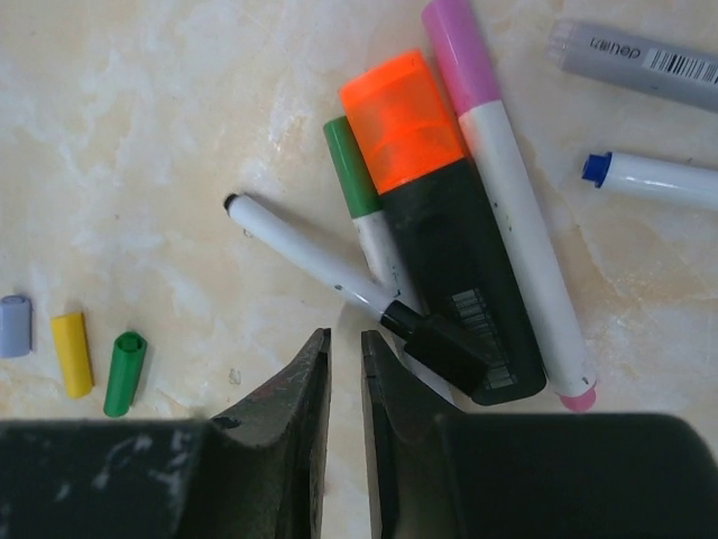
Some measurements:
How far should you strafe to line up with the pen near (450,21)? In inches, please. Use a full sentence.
The lateral shift required before the jaws line up with the pen near (450,21) is 1.1in to the right.
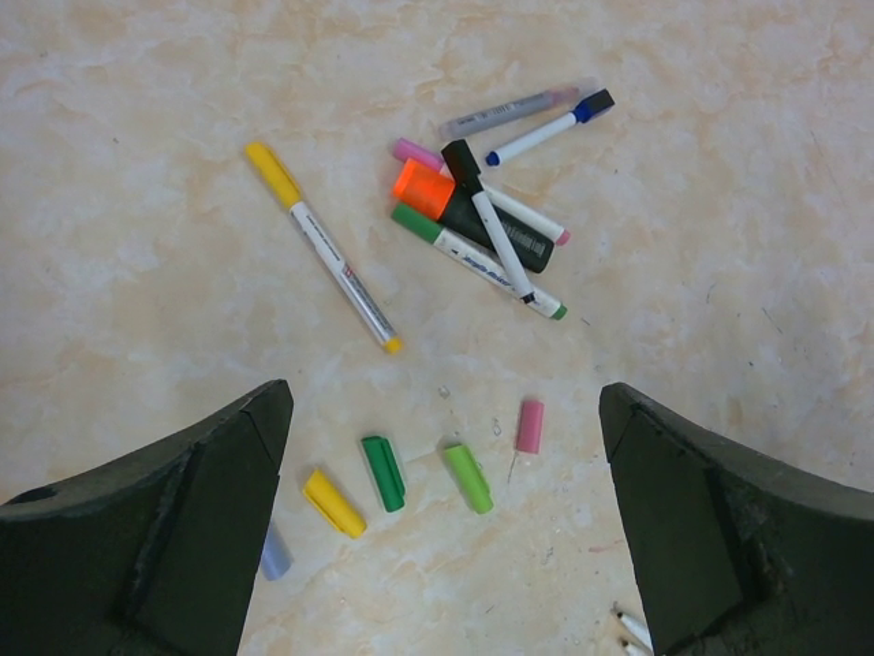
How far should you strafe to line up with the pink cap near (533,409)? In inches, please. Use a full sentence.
The lateral shift required before the jaws line up with the pink cap near (533,409) is 2.0in to the right.
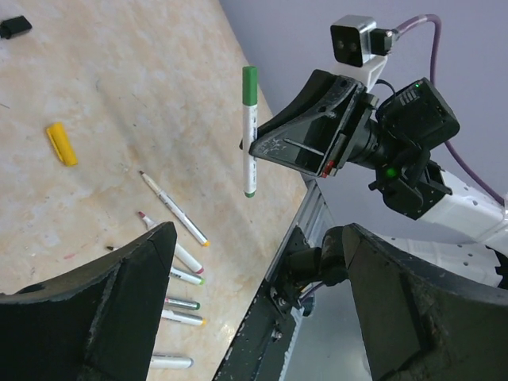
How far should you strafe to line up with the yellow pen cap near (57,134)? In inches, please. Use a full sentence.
The lateral shift required before the jaws line up with the yellow pen cap near (57,134) is 7.5in to the left.
